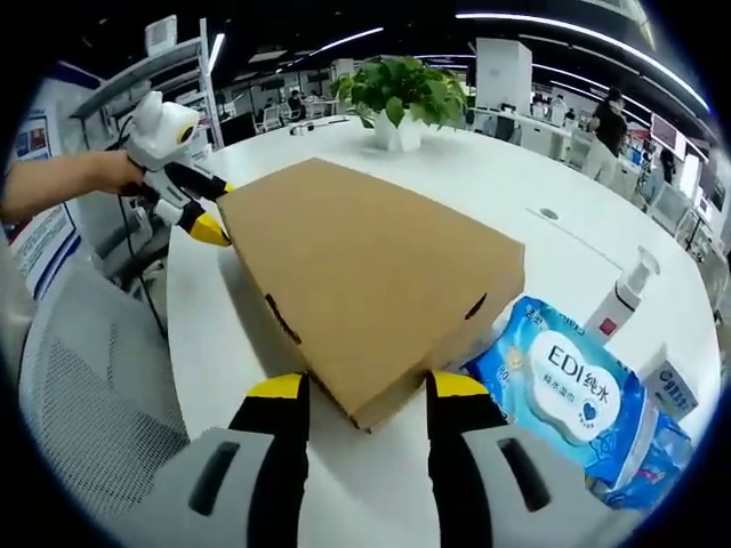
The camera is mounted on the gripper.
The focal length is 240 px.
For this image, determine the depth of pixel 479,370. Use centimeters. 13.1 centimeters
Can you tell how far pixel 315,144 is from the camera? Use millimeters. 774 millimeters
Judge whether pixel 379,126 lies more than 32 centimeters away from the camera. yes
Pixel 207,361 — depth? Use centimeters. 18.8 centimeters
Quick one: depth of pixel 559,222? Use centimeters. 32.6 centimeters
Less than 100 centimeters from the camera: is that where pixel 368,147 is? yes
